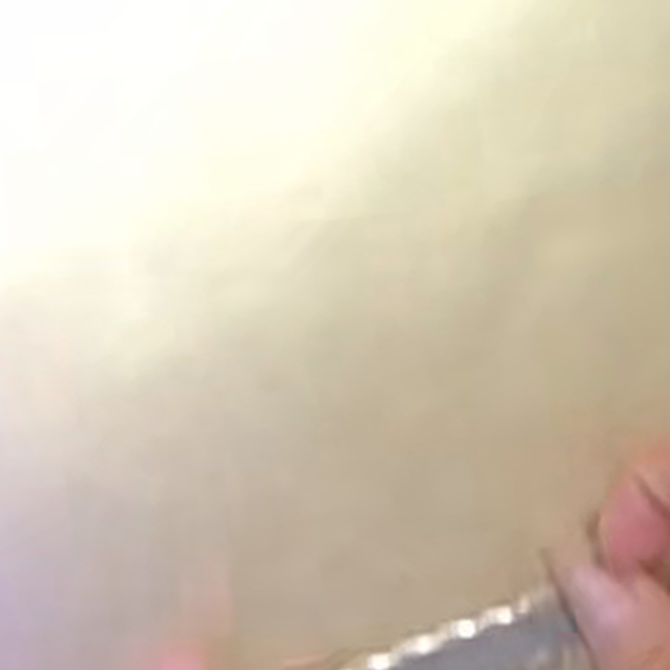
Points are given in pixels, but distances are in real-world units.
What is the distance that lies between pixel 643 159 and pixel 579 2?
0.111 ft

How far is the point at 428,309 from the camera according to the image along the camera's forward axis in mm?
312

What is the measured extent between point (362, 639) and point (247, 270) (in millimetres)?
75

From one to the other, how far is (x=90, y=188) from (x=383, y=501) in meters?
0.08

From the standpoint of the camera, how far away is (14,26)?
11.81 inches

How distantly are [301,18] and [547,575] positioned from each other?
0.393 ft

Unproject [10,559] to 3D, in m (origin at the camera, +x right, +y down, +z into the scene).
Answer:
(-0.063, 0.044, 0.298)

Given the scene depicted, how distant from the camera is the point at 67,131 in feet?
0.99

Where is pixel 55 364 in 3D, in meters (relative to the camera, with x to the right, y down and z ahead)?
(-0.055, 0.006, 0.300)

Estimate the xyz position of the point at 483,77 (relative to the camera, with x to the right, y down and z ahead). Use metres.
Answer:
(0.029, -0.052, 0.314)

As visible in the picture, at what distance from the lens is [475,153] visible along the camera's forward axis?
1.028 feet

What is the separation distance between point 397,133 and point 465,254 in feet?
0.09

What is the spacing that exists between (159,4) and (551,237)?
91 millimetres

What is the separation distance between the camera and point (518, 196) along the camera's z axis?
31.4 centimetres

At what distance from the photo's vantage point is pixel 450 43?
0.31m

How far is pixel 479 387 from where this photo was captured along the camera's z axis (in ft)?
1.02

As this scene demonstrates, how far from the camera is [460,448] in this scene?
31.1 cm

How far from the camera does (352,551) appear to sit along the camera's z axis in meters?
0.31
